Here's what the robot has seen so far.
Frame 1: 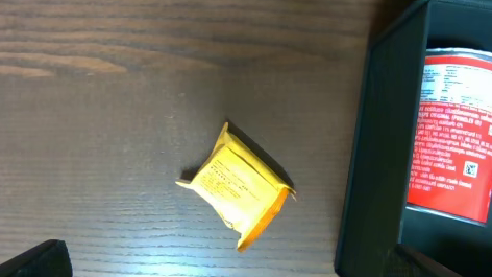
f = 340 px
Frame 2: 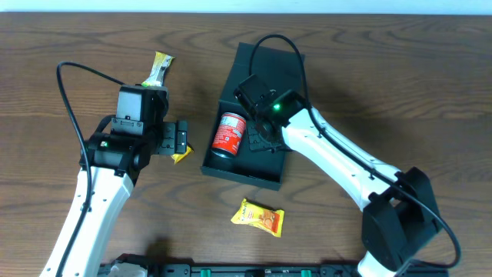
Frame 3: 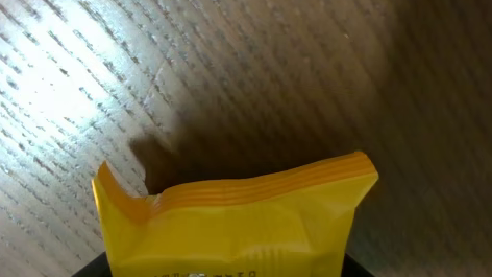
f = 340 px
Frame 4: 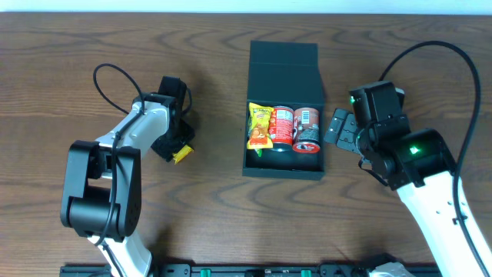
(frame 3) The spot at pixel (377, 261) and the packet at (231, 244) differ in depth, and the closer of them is the packet at (231, 244).
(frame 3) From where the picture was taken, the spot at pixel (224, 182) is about 7.9 centimeters away.
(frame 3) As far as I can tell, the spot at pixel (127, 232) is 6.6 centimeters from the camera.
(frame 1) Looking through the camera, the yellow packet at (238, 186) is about 24.0 centimeters away.
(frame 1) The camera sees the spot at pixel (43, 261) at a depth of 8.0 centimeters.
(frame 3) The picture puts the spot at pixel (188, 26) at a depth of 7.1 centimeters.
